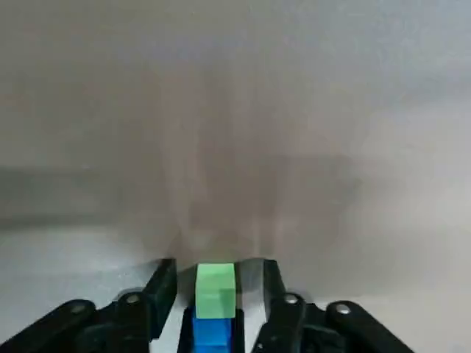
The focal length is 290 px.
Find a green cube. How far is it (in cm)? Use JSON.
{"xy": [215, 277], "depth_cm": 14.4}
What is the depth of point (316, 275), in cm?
16.4
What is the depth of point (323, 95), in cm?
12.7
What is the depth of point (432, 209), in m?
0.154
